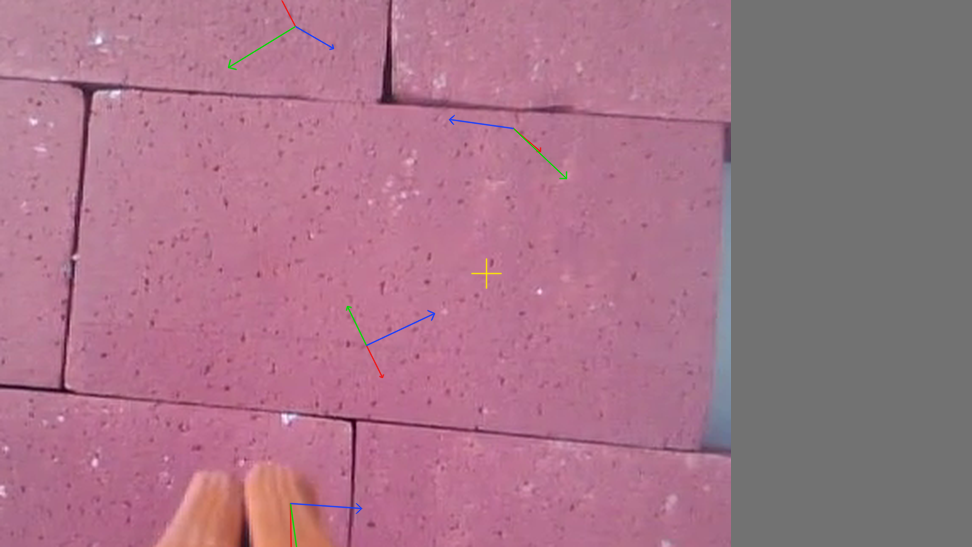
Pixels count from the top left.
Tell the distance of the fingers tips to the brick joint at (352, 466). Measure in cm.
19.4 centimeters
